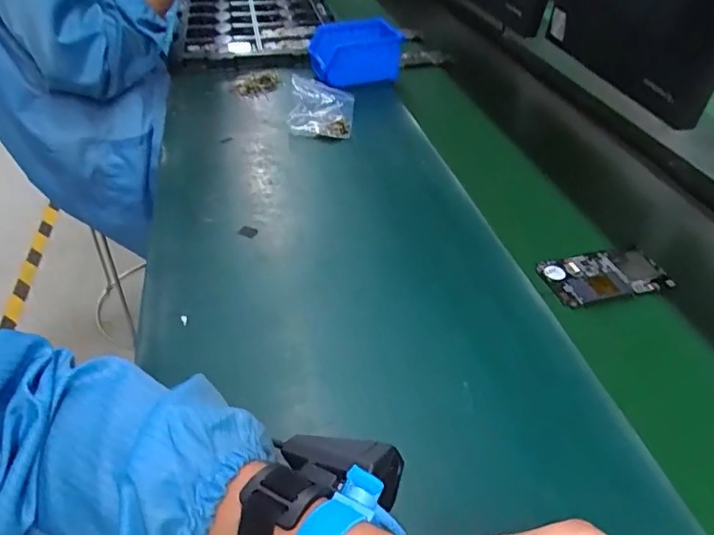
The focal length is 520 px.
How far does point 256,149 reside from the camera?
2.279ft

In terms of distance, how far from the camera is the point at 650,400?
21.55 inches

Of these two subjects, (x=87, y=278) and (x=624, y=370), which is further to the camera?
(x=87, y=278)

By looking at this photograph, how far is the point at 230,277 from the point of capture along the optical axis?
50.3 cm

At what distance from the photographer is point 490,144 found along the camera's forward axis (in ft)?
3.40

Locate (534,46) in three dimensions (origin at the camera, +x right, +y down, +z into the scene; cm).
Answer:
(34.2, -42.6, 99.6)

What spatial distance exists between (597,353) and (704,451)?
16.7 cm

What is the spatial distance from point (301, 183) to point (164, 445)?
411 mm

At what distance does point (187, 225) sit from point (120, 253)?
50.02 inches

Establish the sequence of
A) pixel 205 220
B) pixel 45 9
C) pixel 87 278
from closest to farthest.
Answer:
pixel 205 220 → pixel 45 9 → pixel 87 278

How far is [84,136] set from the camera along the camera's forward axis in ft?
3.02

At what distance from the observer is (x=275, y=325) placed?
0.47m

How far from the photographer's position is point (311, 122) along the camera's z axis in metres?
0.73

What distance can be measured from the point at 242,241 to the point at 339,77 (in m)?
0.43

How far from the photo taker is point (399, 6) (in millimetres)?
1379

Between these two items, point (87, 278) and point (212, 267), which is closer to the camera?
point (212, 267)

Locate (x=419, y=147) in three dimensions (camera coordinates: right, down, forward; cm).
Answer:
(8.1, -15.7, 67.5)

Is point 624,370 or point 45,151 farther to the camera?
point 45,151

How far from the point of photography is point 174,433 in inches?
10.90

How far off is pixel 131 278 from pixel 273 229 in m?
1.06

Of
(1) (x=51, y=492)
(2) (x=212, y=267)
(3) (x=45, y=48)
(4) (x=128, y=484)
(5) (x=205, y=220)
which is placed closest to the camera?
(4) (x=128, y=484)

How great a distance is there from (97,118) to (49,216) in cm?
88.8

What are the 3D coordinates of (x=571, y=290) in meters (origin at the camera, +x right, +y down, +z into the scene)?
(0.206, 0.022, 0.495)
